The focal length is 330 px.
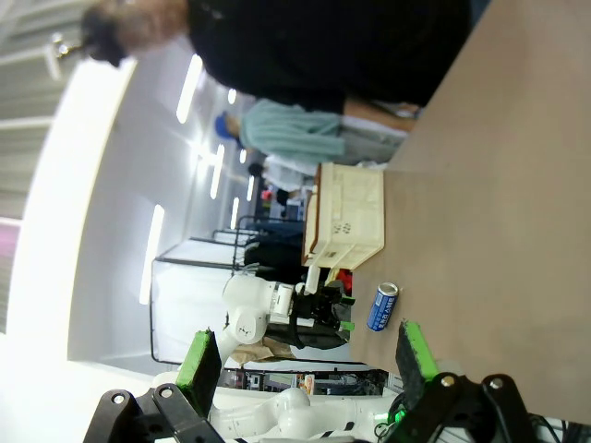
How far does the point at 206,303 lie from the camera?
7.506 feet

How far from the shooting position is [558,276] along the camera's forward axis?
296 millimetres

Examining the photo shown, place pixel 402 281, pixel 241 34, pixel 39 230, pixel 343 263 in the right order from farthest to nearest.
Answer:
1. pixel 39 230
2. pixel 343 263
3. pixel 402 281
4. pixel 241 34

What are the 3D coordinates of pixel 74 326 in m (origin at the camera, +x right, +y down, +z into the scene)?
(-1.378, 0.599, 1.761)

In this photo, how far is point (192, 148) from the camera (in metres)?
3.405

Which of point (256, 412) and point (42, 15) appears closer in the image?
point (256, 412)

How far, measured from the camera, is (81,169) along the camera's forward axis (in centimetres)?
198.4

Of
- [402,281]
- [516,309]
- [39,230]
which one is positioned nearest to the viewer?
[516,309]

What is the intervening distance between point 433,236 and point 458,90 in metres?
0.290

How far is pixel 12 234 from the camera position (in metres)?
1.864

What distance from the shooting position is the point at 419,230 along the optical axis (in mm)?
717

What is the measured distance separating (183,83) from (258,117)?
1763 mm

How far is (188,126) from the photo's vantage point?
3.331 metres

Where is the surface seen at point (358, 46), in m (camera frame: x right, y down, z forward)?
(0.144, -0.419, 0.695)

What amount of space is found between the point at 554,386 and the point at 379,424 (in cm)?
68.0

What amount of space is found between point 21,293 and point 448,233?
94.16 inches

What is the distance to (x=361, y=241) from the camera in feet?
3.109

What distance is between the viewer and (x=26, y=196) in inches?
76.53

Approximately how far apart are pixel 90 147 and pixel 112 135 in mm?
217

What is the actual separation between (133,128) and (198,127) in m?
1.138

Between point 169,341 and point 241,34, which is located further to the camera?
point 169,341

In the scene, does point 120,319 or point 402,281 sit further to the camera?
point 120,319

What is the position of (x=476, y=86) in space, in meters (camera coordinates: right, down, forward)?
(0.306, -0.244, 0.489)
